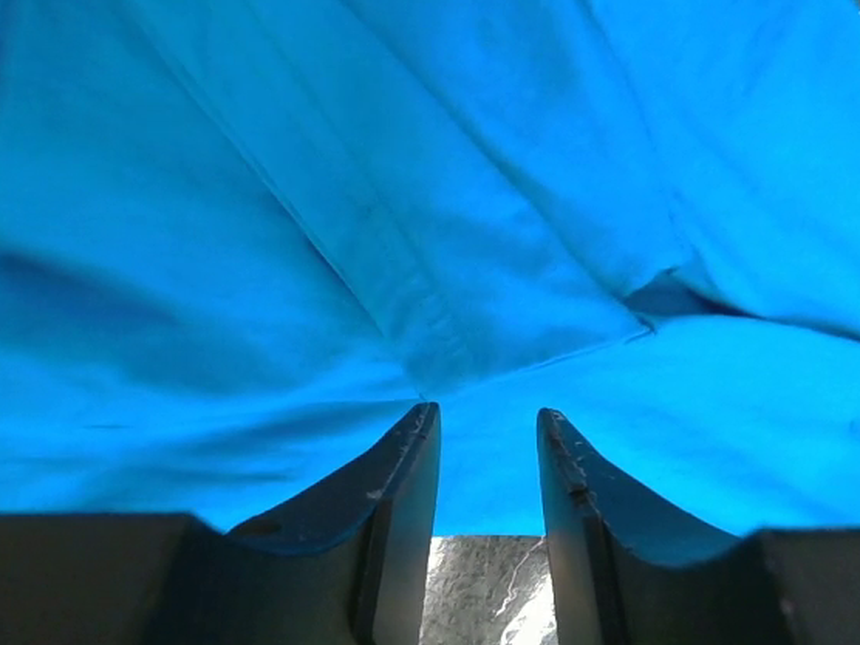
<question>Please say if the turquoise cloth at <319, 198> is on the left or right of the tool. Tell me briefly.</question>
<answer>That's left.</answer>
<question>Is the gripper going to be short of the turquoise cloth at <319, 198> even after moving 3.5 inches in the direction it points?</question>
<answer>No</answer>
